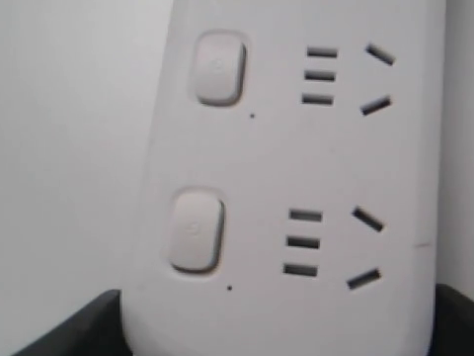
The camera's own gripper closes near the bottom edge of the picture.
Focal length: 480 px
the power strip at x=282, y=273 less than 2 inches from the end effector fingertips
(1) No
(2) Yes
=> 2
